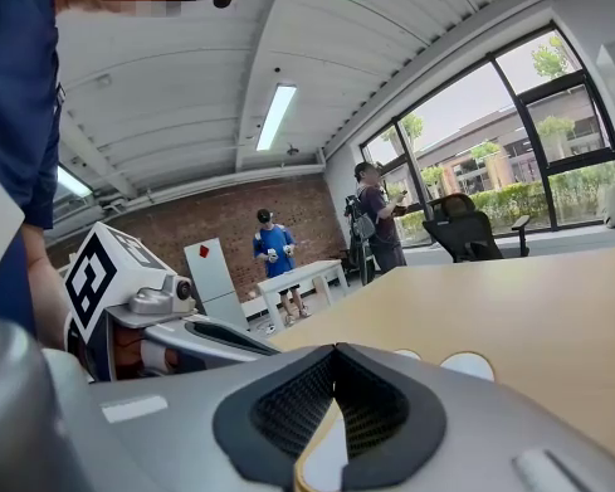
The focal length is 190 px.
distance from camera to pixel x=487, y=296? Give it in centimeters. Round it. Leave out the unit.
33
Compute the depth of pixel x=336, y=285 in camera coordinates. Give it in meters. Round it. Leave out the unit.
3.64
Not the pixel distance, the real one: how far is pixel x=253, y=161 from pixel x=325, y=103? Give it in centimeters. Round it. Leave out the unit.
169
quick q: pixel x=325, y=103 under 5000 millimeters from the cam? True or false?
true
